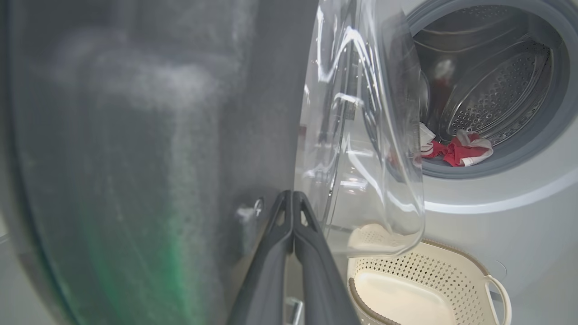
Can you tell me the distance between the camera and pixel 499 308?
0.38 metres

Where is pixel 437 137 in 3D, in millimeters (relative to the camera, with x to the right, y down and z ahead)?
(313, -44, 457)

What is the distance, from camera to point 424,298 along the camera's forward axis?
0.48 metres

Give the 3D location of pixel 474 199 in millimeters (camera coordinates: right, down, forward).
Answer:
(356, 76, 410)

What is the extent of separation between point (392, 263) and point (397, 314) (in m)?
0.10

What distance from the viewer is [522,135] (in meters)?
0.35

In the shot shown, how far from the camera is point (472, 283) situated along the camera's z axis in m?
0.43

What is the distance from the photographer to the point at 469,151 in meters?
0.40

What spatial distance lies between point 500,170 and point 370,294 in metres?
0.36

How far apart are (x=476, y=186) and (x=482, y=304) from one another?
225mm

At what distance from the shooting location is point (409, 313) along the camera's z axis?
0.46 meters

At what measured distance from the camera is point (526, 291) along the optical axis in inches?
19.13

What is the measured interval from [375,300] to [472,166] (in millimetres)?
343

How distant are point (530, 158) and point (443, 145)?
134 mm

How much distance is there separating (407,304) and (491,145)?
368mm

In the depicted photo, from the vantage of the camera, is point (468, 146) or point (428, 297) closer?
point (468, 146)

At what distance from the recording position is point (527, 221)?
37.6 centimetres

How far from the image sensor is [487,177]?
0.39 meters

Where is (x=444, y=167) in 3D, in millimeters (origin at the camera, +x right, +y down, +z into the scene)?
(299, 16, 417)
